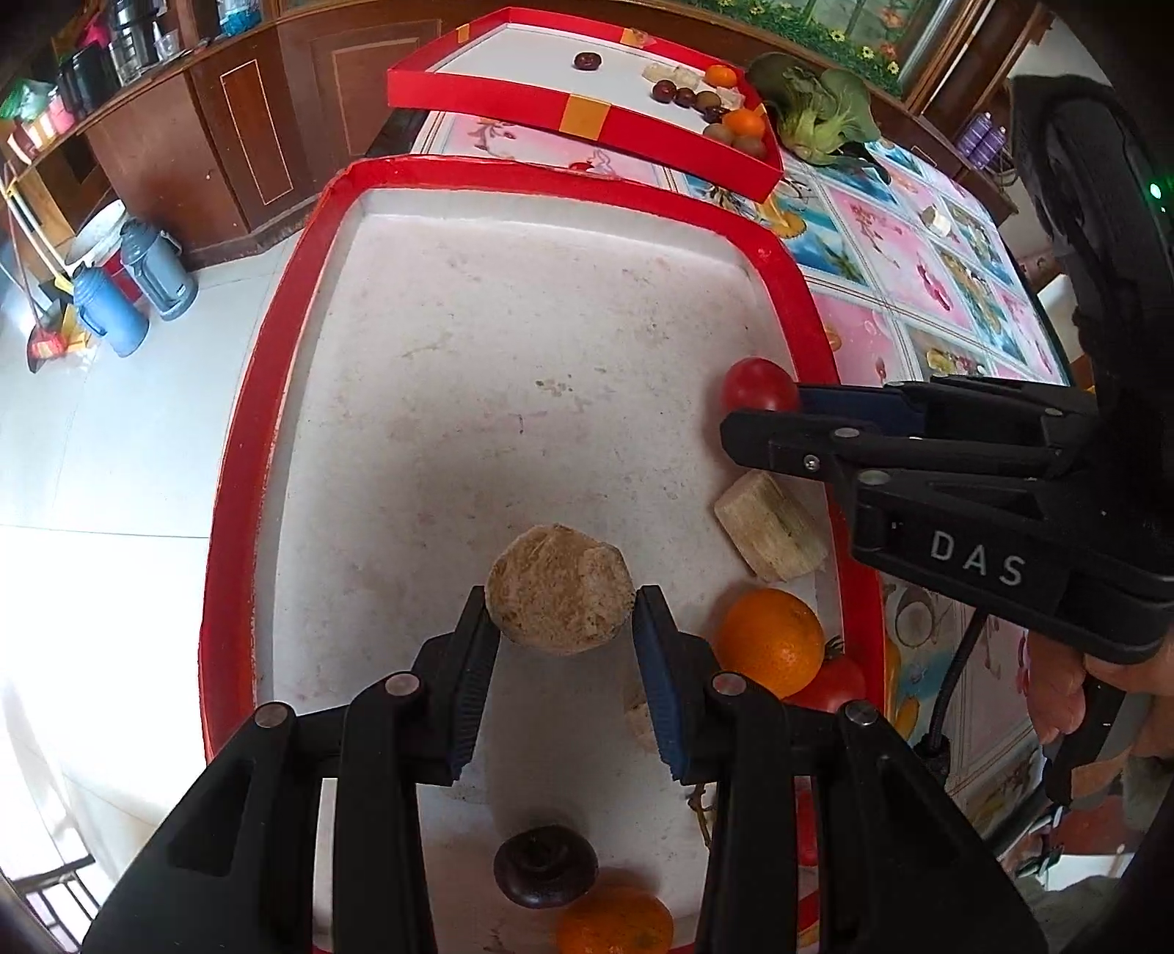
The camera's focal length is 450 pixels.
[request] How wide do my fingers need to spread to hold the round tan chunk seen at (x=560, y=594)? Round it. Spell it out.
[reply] three centimetres
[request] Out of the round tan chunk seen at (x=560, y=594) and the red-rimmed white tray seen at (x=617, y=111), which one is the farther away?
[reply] the red-rimmed white tray
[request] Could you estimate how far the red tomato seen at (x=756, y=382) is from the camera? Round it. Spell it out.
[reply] fourteen centimetres
